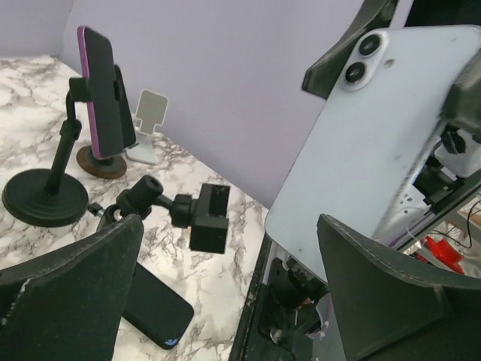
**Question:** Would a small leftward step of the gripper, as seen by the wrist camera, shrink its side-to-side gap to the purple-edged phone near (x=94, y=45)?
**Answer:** yes

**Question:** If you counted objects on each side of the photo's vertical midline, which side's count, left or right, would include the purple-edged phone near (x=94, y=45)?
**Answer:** left

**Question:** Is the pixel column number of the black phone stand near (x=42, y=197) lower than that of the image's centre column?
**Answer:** yes

